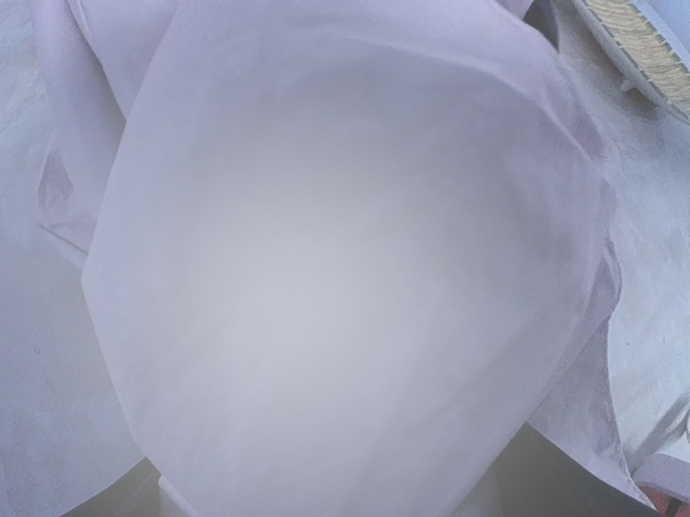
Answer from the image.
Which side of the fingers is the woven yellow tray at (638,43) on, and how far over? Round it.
11 inches to the right.
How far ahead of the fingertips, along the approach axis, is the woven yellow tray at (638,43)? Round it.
~10 inches.
